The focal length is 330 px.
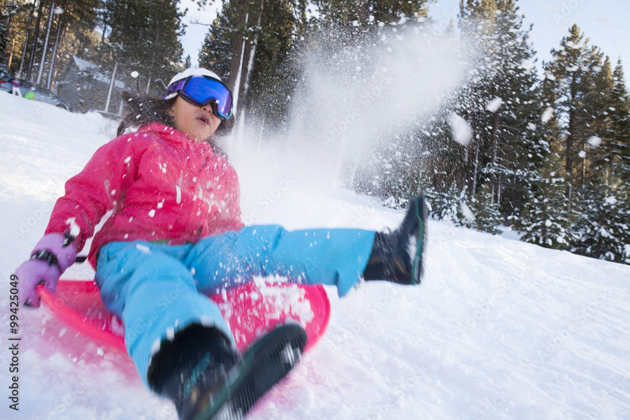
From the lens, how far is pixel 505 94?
17094 millimetres

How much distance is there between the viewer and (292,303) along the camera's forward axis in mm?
1404

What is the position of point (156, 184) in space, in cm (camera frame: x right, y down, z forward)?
(-73, -12, 151)

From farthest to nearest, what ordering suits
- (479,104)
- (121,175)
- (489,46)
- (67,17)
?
(67,17), (479,104), (489,46), (121,175)

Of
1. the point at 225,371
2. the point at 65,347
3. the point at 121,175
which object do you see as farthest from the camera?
the point at 121,175

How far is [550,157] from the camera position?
11367 millimetres

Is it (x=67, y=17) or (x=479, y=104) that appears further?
(x=67, y=17)

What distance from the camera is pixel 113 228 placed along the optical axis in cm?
142

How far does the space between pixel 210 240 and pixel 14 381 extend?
0.71 meters

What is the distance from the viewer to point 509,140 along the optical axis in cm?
1708

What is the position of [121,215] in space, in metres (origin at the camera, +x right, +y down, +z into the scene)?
(-0.85, 0.02, 1.45)

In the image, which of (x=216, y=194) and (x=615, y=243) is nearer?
(x=216, y=194)

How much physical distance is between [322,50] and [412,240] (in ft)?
36.0

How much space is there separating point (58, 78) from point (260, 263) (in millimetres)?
38903

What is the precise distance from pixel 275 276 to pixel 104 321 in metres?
0.62

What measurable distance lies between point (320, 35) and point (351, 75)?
158 cm

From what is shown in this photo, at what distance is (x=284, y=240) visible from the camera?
1235 millimetres

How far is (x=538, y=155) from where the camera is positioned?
17.8m

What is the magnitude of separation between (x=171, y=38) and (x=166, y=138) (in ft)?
83.8

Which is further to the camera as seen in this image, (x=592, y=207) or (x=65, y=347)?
(x=592, y=207)

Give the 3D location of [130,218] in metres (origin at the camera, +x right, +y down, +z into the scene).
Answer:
(-0.81, 0.04, 1.44)

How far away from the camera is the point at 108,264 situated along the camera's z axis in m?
1.19

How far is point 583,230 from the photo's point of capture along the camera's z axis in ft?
37.9
